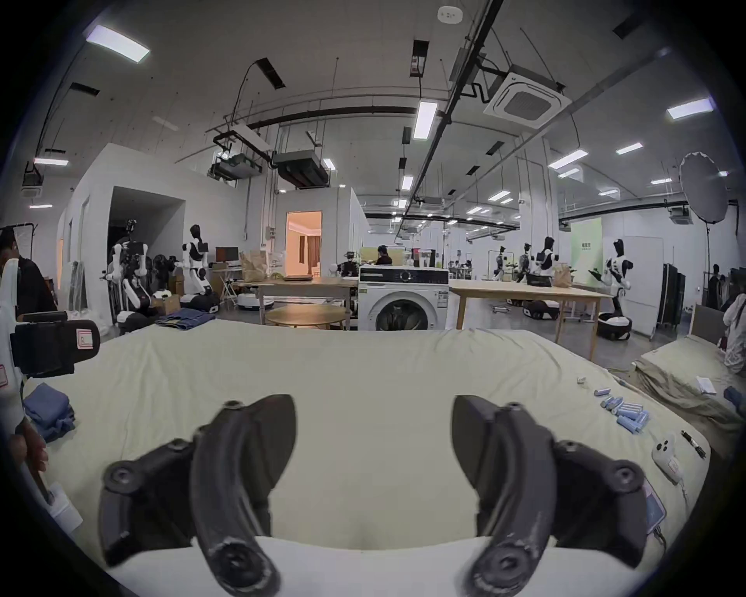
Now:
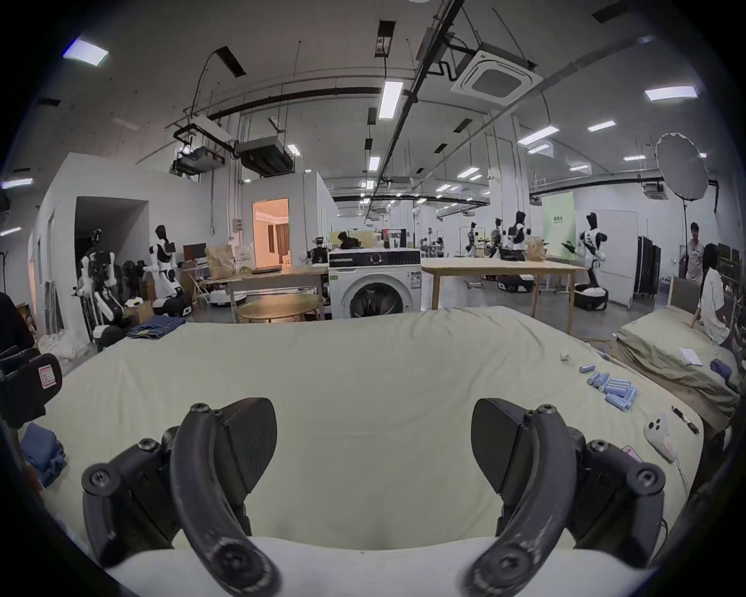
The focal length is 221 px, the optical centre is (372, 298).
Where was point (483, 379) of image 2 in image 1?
[501, 395]
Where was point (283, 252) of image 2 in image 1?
[313, 263]
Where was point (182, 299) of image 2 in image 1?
[210, 297]
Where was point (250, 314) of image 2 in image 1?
[276, 319]
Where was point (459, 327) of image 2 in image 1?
[481, 347]
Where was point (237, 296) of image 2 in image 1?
[266, 300]
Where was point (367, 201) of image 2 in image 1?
[399, 219]
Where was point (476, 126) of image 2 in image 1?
[508, 149]
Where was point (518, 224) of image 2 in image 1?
[546, 250]
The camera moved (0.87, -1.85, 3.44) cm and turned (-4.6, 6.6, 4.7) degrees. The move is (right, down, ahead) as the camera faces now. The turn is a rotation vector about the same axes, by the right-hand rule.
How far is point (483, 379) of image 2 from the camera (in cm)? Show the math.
Match in image 1: (501, 395)
Lens distortion: too large to triangulate
Estimated depth ≈ 46.3 cm
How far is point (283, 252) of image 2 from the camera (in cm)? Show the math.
Match in image 1: (313, 263)
Lens distortion: small
With the camera's turn undone = (313, 263) rotated by (4.6, -6.6, -4.7) degrees = (280, 249)
Parallax in x = 280 − 283 = -3 px, too small to triangulate
Estimated depth ≈ 679.0 cm
